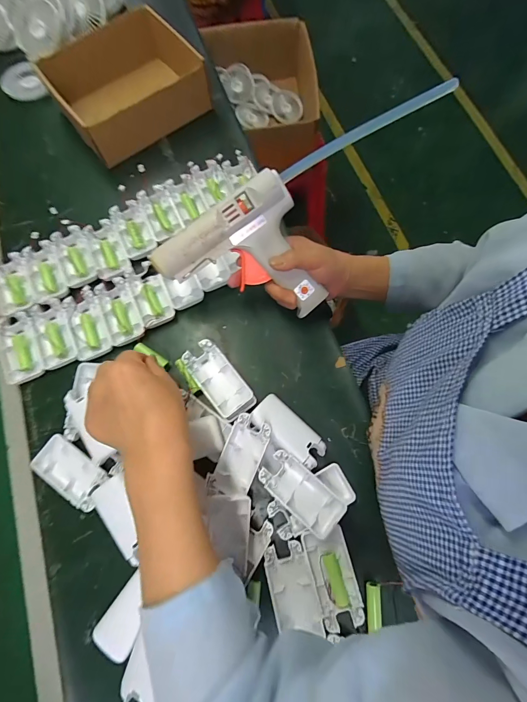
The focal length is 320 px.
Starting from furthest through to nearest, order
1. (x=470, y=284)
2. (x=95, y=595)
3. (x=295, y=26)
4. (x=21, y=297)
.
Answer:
(x=295, y=26) → (x=21, y=297) → (x=95, y=595) → (x=470, y=284)

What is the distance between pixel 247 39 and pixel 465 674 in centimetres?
117.0

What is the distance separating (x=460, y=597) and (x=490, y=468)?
75 millimetres

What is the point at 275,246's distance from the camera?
1.224ft

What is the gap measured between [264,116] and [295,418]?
87.1 cm

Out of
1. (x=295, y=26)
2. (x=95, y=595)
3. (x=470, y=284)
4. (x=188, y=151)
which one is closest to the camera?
(x=470, y=284)

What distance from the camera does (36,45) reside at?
551mm

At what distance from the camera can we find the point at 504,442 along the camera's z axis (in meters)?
0.183

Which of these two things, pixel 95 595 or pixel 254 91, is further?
pixel 254 91

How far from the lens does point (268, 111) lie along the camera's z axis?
86.7 centimetres

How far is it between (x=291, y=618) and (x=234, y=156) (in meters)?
0.611

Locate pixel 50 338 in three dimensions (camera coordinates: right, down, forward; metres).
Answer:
(-0.283, -0.016, 0.422)

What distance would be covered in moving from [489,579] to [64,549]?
16.07 inches

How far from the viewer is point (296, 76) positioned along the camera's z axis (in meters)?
0.857

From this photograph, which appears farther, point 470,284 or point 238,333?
point 238,333

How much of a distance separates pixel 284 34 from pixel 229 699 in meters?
1.160

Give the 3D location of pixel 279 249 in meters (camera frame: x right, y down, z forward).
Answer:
(0.019, -0.120, 0.374)

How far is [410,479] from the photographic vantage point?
0.259m

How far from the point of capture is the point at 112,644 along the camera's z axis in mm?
324

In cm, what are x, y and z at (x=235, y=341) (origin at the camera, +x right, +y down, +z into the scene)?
(-3.9, -1.3, 42.9)

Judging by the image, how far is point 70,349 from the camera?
0.414m

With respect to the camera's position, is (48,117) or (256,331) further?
(48,117)

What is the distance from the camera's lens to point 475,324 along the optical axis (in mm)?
254
